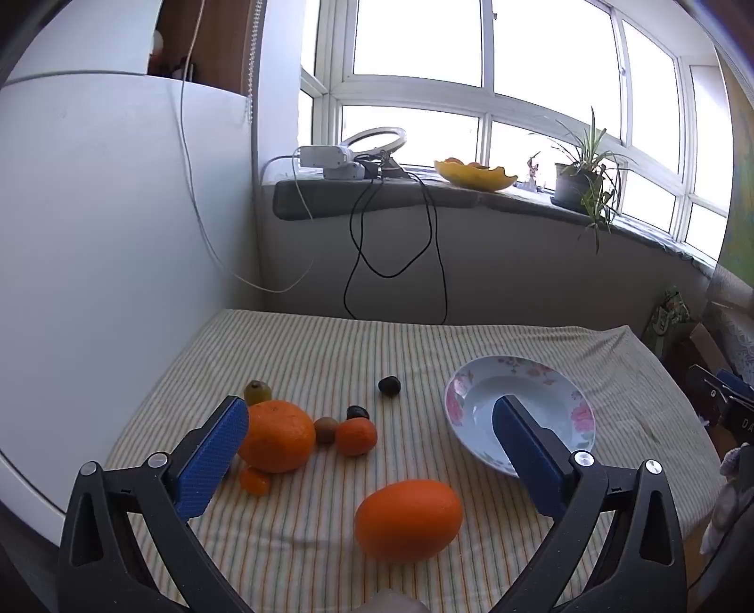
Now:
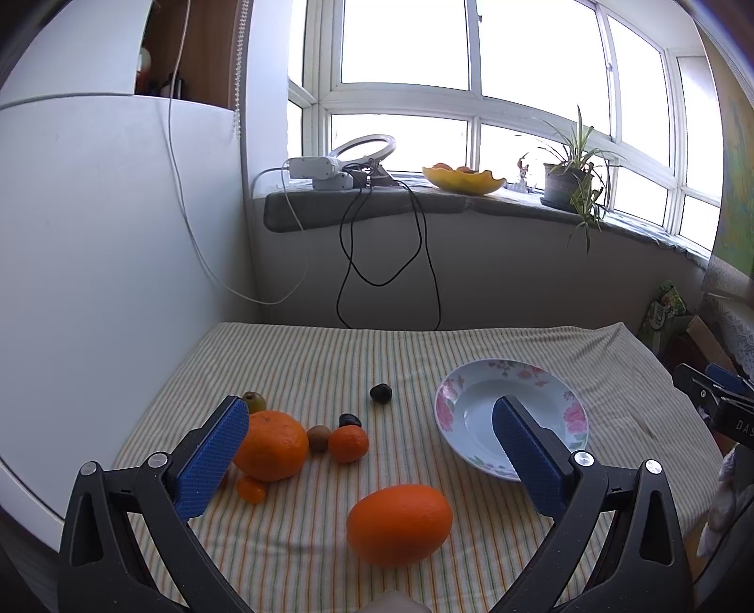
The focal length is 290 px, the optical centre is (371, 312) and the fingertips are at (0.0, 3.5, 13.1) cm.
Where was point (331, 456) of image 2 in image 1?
[338, 449]
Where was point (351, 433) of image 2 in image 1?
[360, 426]
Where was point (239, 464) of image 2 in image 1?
[243, 455]
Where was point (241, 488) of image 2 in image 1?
[244, 480]
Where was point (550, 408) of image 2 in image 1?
[557, 407]
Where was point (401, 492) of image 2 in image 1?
[410, 488]
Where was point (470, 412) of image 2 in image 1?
[478, 407]
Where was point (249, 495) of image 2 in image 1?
[252, 487]
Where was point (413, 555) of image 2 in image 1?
[423, 551]
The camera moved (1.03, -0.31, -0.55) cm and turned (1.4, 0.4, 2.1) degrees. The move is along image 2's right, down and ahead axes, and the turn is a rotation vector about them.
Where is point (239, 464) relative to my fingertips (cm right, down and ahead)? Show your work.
In image 1: (243, 455)
Lens distortion: too large to triangulate
Depth by eye ≈ 20.5 cm
Right of the camera ≈ -11.4 cm
Down from the camera ≈ 13.1 cm
From the fingertips = (right, down, depth) - fingertips = (-11.4, 13.1, 20.5) - (0.0, 3.5, 13.1) = (-11.4, 9.6, 7.4) cm
Is that point where the fingertips would close? no
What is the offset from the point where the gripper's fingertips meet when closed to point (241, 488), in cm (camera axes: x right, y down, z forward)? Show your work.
In image 1: (244, 480)
Lens distortion: too large to triangulate
Depth by eye ≈ 20.0 cm
Right of the camera ≈ -11.4 cm
Down from the camera ≈ 15.4 cm
From the fingertips = (right, down, depth) - fingertips = (-11.4, 15.4, 20.0) - (0.0, 3.5, 13.1) = (-11.4, 11.9, 6.9) cm
Is that point where the fingertips would close? no
